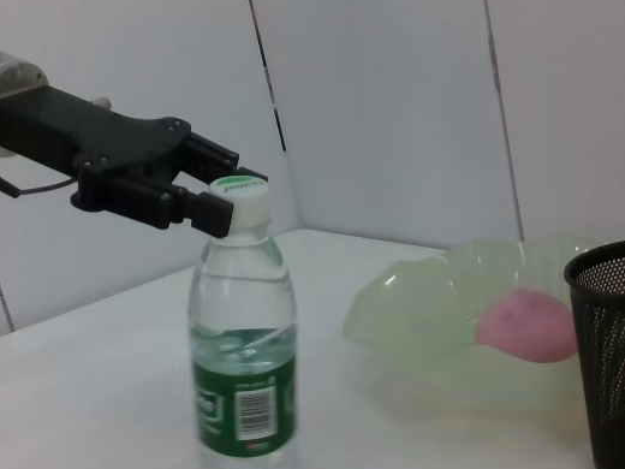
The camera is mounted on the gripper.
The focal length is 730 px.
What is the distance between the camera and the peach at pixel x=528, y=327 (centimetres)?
It's roughly 46.2 centimetres from the lens.
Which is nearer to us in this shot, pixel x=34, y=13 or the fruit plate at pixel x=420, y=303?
The fruit plate at pixel x=420, y=303.
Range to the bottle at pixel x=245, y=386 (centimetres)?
Depth: 38.7 centimetres.
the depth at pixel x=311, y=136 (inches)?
Its depth is about 36.8 inches.
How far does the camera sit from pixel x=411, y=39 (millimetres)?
About 735 millimetres from the camera.
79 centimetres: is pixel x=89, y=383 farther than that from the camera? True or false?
false
